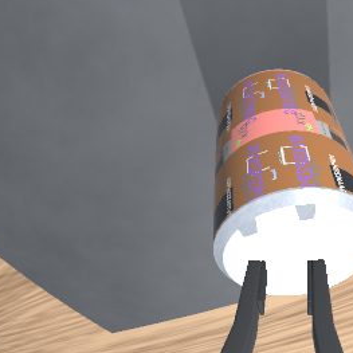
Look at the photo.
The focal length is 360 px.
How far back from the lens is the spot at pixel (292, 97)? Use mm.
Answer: 174 millimeters.
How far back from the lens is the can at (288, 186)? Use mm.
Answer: 127 millimeters.
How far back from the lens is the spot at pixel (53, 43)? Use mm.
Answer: 208 millimeters.
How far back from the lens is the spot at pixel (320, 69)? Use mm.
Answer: 199 millimeters.
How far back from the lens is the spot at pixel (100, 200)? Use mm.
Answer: 293 millimeters.
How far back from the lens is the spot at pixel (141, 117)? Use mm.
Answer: 238 millimeters.
